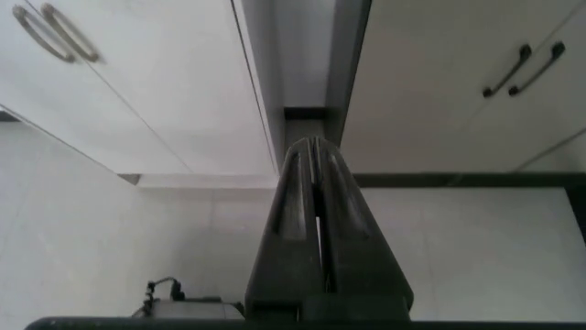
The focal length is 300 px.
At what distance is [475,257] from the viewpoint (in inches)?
41.91

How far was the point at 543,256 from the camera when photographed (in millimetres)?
1072

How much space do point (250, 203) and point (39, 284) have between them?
0.791 m

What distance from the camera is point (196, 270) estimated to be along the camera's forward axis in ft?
3.504

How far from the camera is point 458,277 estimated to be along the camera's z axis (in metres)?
1.050

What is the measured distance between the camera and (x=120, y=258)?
1.076 meters

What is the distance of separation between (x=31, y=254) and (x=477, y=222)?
1.643 metres

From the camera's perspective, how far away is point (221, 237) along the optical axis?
109.6cm

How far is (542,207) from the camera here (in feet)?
3.668

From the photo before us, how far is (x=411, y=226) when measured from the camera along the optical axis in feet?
3.608

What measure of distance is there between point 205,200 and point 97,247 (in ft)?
1.387

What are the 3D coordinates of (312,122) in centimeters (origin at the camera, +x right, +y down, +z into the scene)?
(9.4, -17.4, 127.9)

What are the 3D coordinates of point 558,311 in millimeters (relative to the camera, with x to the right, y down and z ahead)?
(925, 512, 1025)

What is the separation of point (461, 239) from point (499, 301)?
0.236 meters
